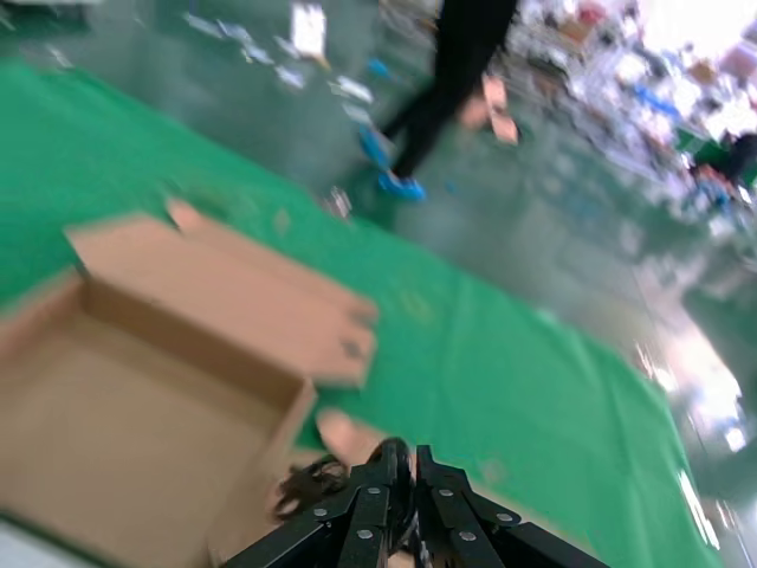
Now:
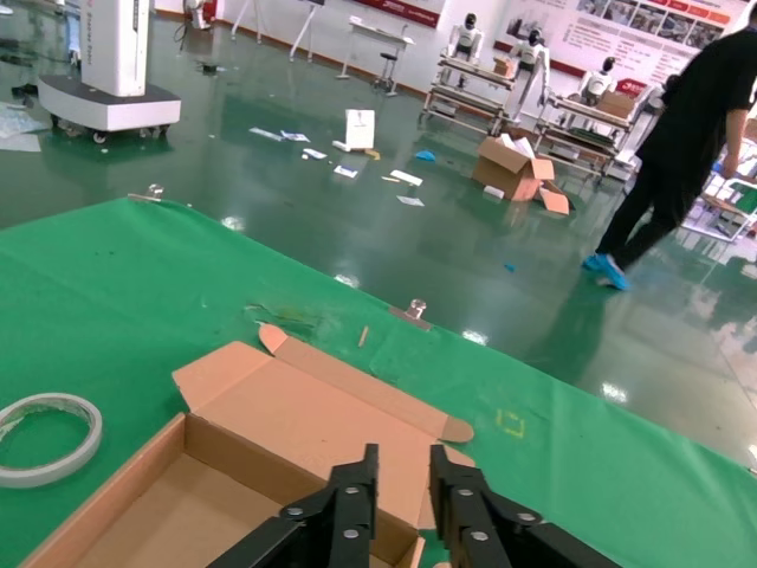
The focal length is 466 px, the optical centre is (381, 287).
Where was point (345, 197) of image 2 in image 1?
[290, 105]
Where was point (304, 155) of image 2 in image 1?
[249, 59]
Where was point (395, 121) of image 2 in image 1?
[348, 28]
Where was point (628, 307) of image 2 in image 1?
[561, 236]
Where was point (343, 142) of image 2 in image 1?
[290, 43]
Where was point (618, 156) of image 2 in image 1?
[569, 85]
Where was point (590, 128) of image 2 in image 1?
[547, 54]
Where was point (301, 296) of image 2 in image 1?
[218, 178]
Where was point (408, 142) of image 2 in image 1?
[361, 53]
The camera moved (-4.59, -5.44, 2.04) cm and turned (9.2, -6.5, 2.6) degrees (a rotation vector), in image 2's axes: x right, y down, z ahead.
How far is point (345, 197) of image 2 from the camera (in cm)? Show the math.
In image 1: (290, 105)
Lens distortion: small
Without the rotation = (290, 105) rotated by (-9.2, 6.5, -2.6) degrees = (341, 192)
Parallax in y = 192 - 197 = -5 px, too small to triangulate
Depth: about 333.3 cm
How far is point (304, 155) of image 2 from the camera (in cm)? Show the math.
In image 1: (249, 59)
Lens distortion: small
Without the rotation = (249, 59) rotated by (-9.2, 6.5, -2.6) degrees = (303, 154)
Parallax in x = 303 - 304 = -1 px, too small to triangulate
Depth: about 381.0 cm
